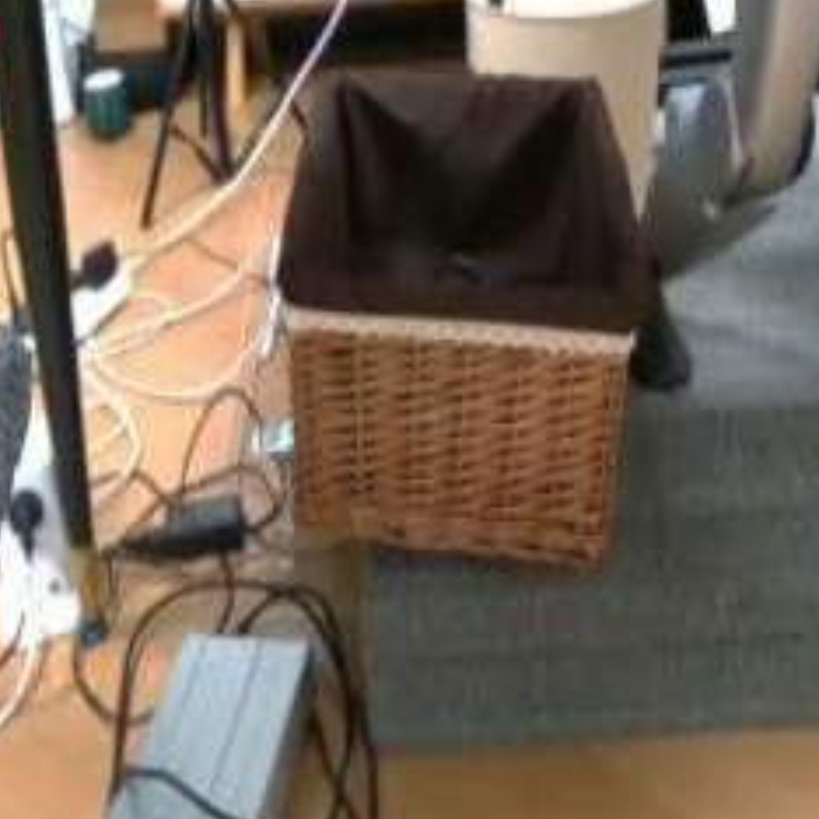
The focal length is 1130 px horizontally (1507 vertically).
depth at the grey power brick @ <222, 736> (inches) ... 40.4
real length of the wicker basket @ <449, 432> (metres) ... 0.288
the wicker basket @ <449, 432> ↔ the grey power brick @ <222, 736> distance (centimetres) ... 29.4
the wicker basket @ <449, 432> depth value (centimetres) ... 100.8
